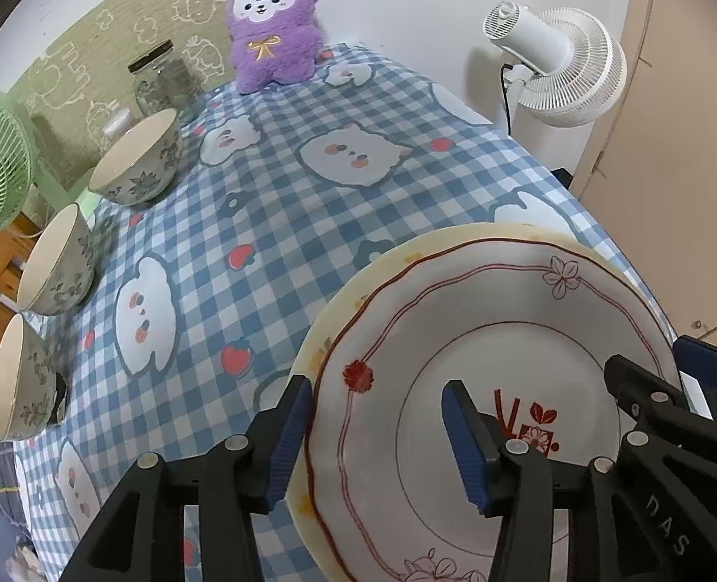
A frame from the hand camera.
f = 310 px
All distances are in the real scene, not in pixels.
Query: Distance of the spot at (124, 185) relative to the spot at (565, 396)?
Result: ~14.6 inches
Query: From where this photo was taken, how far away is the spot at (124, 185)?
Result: ~8.8 inches
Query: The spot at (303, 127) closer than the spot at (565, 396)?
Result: nope
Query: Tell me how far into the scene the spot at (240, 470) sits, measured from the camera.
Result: ~2.7 inches
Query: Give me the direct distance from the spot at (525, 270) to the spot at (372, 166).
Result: ~6.3 inches
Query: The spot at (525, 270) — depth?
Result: ~5.3 inches
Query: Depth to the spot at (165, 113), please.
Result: ~10.3 inches
